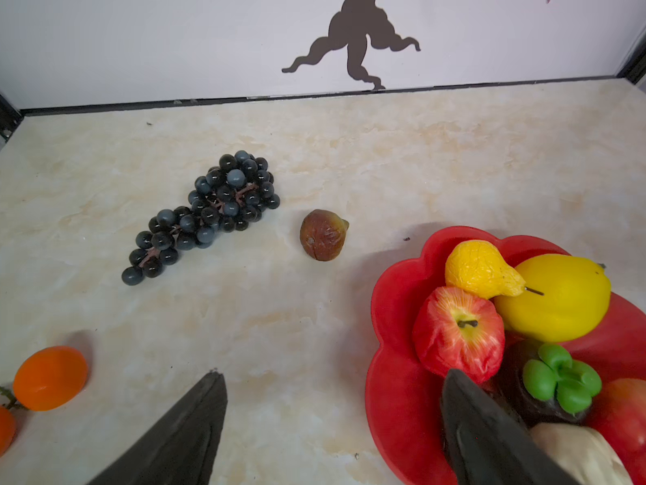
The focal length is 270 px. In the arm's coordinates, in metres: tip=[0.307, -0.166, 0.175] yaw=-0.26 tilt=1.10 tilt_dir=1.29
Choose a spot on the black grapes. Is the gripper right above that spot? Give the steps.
Black grapes: pixel (205, 215)
Spot straight below the gripper: (322, 422)
Gap right in the image ≈ -0.123 m
Gap up in the image ≈ 0.163 m
Image right, in the arm's axes = (cos(yaw), sin(yaw)) = (cos(-0.26), sin(-0.26)) = (0.966, -0.257)
Image up, in the arm's axes = (-sin(yaw), cos(yaw)) = (0.257, 0.966)
Move = gap right × image right + gap up × image up = -0.123 × (0.966, -0.257) + 0.163 × (0.257, 0.966) = (-0.077, 0.189) m
Target = tip + move = (0.307, -0.166) + (-0.077, 0.189) = (0.230, 0.023) m
Length of the move = √((-0.077)² + 0.189²) = 0.204 m
Lined up (within 0.02 m)? 0.204 ≥ 0.02, so no
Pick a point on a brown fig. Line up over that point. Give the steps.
Brown fig: pixel (321, 234)
Spot straight below the gripper: (322, 422)
Gap right in the image ≈ -0.004 m
Gap up in the image ≈ 0.147 m
Image right, in the arm's axes = (cos(yaw), sin(yaw)) = (cos(-0.26), sin(-0.26)) = (0.966, -0.257)
Image up, in the arm's axes = (-sin(yaw), cos(yaw)) = (0.257, 0.966)
Move = gap right × image right + gap up × image up = -0.004 × (0.966, -0.257) + 0.147 × (0.257, 0.966) = (0.034, 0.143) m
Target = tip + move = (0.307, -0.166) + (0.034, 0.143) = (0.341, -0.023) m
Length of the move = √(0.034² + 0.143²) = 0.147 m
Lined up before moving (within 0.02 m)? 0.147 ≥ 0.02, so no
